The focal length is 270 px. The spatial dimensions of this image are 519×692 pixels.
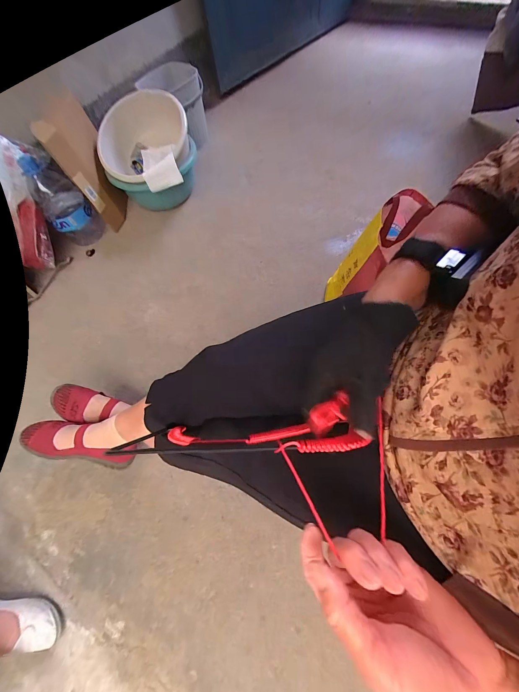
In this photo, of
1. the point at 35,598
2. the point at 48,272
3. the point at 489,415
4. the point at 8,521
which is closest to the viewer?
the point at 489,415

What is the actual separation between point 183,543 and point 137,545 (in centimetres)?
11.6

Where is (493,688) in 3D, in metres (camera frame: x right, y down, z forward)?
(0.133, 0.195, 0.154)

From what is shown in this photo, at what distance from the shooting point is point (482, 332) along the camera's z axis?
20.4 centimetres

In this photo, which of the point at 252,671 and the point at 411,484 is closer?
the point at 411,484

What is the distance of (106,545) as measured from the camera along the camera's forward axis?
2.206 ft

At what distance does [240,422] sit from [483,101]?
4.993ft

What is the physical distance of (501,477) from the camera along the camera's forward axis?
184mm

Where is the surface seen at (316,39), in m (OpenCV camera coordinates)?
(0.266, -1.435, 1.269)

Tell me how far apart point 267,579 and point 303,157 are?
1.358m

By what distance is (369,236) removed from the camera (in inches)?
27.18

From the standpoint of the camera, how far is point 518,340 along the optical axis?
0.174m

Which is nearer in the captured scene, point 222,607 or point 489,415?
point 489,415

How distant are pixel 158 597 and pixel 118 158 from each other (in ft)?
4.255

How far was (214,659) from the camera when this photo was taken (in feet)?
1.886

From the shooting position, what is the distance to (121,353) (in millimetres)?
887

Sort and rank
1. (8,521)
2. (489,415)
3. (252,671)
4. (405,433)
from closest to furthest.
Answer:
(489,415) → (405,433) → (252,671) → (8,521)

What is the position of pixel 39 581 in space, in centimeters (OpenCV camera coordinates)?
(-53.2, 56.8, 65.4)

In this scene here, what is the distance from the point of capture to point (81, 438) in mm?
614

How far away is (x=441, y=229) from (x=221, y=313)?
28.52 inches

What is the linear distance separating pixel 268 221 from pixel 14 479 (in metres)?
1.096

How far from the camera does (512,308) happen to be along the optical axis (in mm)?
180

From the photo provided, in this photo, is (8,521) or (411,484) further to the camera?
(8,521)
